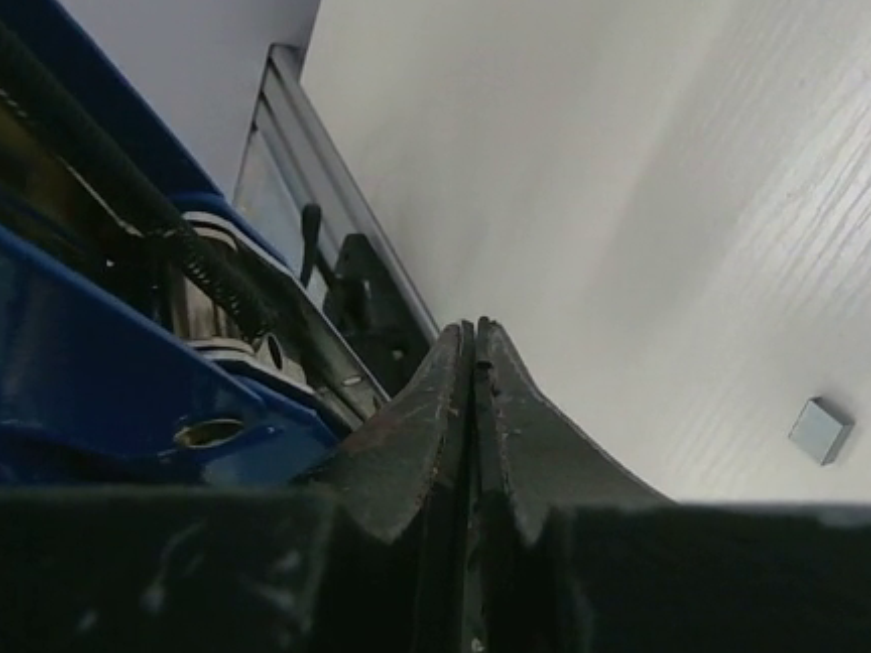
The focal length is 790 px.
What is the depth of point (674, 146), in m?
0.276
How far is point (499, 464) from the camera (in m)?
0.082
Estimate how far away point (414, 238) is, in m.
0.428
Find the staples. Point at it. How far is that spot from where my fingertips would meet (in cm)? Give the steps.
Where the fingertips would meet: at (474, 337), depth ~ 14.9 cm
Staples: at (819, 430), depth ~ 22.8 cm
Ahead = object depth - fingertip depth = 22.8 - 14.9 = 7.9 cm
Right of the fingertips ~ 9.8 cm
Down from the fingertips ~ 3.8 cm
Total distance = sqrt(ahead**2 + right**2 + down**2) = sqrt(7.9**2 + 9.8**2 + 3.8**2) = 13.1 cm
